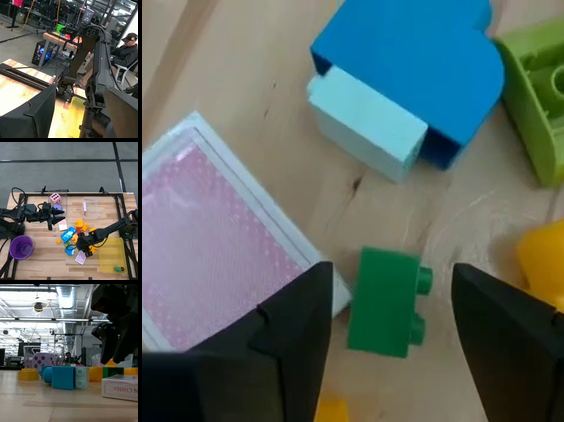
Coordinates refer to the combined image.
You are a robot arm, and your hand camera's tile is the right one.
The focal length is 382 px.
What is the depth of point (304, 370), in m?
0.075
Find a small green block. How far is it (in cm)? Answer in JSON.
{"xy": [387, 300], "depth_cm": 11.8}
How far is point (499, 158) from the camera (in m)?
0.153
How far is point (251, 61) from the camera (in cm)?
16.4
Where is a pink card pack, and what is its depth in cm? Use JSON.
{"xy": [200, 245], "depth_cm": 13.3}
